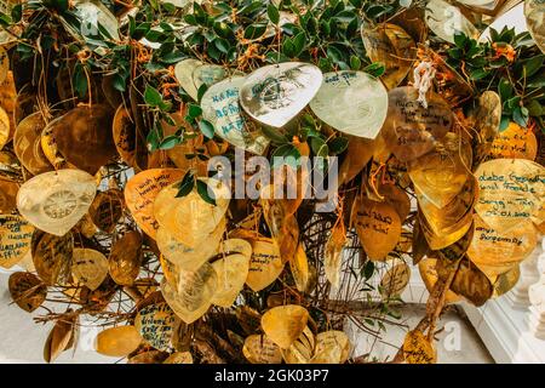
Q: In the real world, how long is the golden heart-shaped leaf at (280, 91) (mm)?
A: 92 mm.
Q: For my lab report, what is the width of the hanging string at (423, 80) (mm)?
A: 19 mm.
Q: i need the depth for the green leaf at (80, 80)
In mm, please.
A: 981 mm.
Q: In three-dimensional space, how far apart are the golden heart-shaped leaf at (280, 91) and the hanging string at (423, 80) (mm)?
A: 168 mm.
